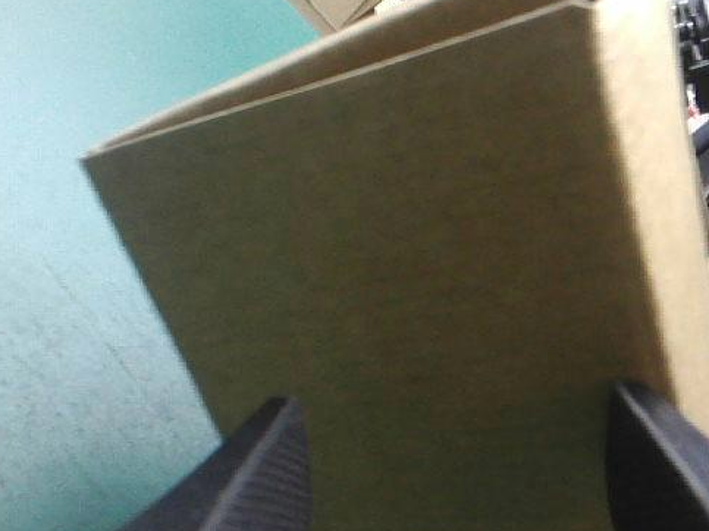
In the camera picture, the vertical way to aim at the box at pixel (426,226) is up.
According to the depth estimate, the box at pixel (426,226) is 11.7 centimetres from the camera.
